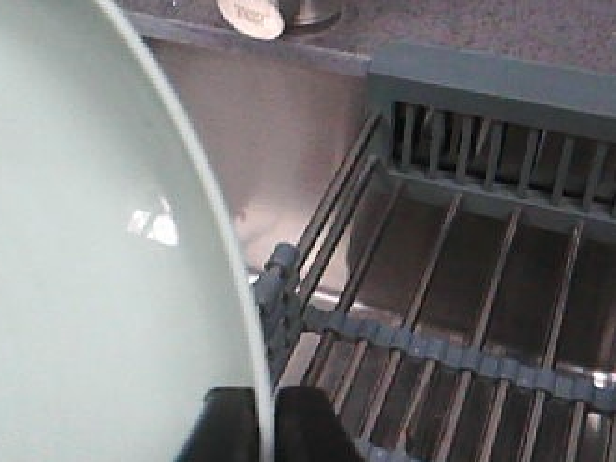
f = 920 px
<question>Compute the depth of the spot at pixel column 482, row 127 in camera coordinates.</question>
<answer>0.528 m.</answer>
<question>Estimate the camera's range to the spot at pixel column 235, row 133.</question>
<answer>0.603 m.</answer>
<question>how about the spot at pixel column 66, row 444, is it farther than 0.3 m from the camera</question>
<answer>No.</answer>
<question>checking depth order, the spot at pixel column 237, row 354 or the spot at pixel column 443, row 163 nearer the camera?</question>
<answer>The spot at pixel column 237, row 354.</answer>
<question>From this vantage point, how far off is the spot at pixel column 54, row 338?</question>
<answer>0.153 m.</answer>
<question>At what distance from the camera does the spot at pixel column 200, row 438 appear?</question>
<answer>0.100 m.</answer>
